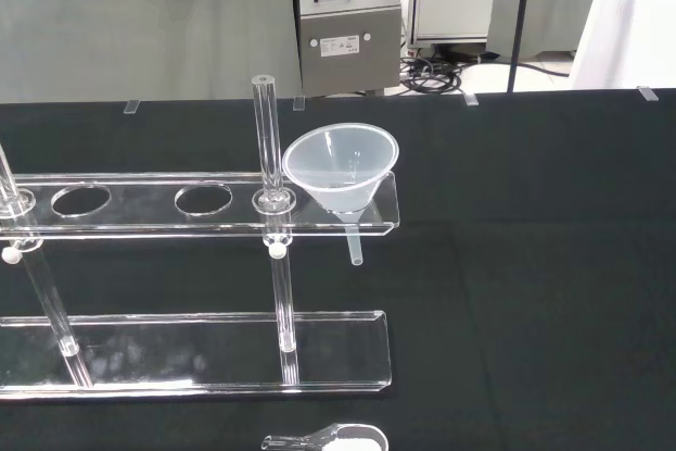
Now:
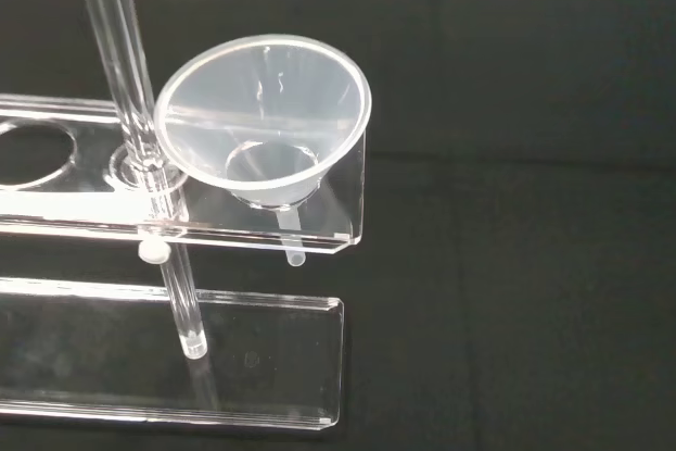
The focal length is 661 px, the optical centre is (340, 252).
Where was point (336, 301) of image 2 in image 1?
[380, 312]
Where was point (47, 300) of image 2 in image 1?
[182, 325]
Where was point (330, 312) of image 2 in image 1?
[376, 320]
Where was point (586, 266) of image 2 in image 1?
[556, 283]
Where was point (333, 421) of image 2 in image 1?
[388, 382]
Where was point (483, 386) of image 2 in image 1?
[490, 359]
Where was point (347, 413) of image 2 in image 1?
[396, 380]
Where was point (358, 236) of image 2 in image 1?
[398, 221]
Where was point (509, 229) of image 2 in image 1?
[499, 263]
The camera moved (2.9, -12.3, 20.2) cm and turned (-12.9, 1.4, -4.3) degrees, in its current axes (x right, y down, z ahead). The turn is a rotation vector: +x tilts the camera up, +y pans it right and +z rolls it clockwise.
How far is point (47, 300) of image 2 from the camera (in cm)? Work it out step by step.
In image 1: (182, 325)
Lens distortion: small
Corrected for the turn = (182, 325) rotated by (12.9, -1.4, 4.3) degrees = (165, 163)
Shift in y = 163 - 300 = -137 px
Pixels from centre = 163 - 252 = -89 px
Depth = (focal length × move down - pixels from centre × move ahead) / shift = (661 × (-12.3) - (-89) × 20.2) / (-137) = (-8130.3 - (-1797.8)) / (-137) = -6332.5 / (-137) = 46.2 cm
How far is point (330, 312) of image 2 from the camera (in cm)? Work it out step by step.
In image 1: (376, 320)
Lens distortion: small
Corrected for the turn = (376, 320) rotated by (12.9, -1.4, 4.3) degrees = (360, 173)
Shift in y = 173 - 312 = -139 px
Pixels from centre = 173 - 252 = -79 px
Depth = (focal length × move down - pixels from centre × move ahead) / shift = (661 × (-12.3) - (-79) × 20.2) / (-139) = (-8130.3 - (-1595.8)) / (-139) = -6534.5 / (-139) = 47.0 cm
